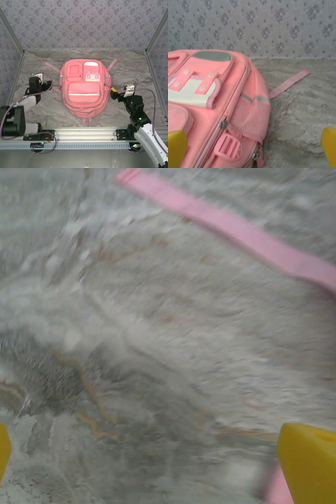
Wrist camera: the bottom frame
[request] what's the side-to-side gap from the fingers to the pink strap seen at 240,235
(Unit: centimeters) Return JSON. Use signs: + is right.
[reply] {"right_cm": 8.1}
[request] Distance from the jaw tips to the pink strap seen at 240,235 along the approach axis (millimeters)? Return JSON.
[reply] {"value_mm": 166}
